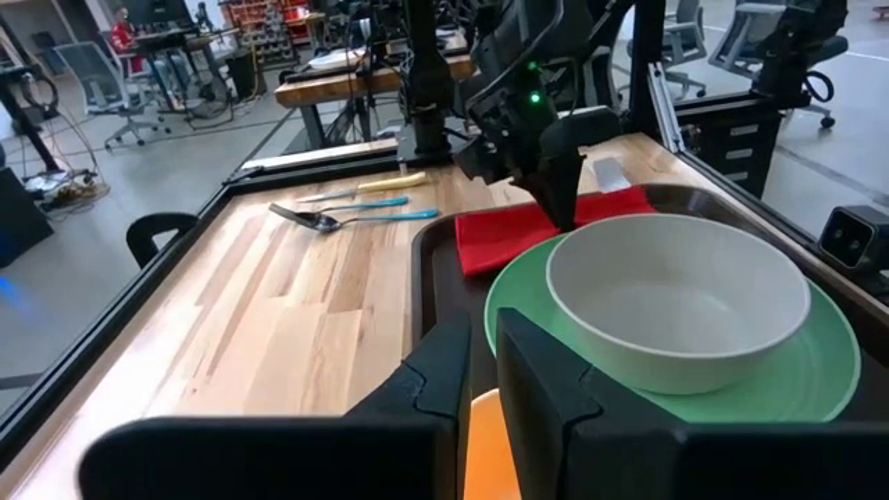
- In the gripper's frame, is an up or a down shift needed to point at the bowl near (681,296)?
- Down.
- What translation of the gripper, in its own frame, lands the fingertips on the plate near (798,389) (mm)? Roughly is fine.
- Right by 223 mm, then down by 131 mm, then forward by 153 mm.
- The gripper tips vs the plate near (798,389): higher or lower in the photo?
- Higher.
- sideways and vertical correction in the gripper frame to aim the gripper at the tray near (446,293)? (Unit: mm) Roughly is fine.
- Left by 13 mm, then down by 145 mm.
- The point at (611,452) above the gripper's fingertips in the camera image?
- No.
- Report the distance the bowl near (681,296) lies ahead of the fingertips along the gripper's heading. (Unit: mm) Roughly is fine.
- 259 mm.
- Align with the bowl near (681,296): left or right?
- Right.
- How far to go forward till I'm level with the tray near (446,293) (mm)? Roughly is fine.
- 333 mm.
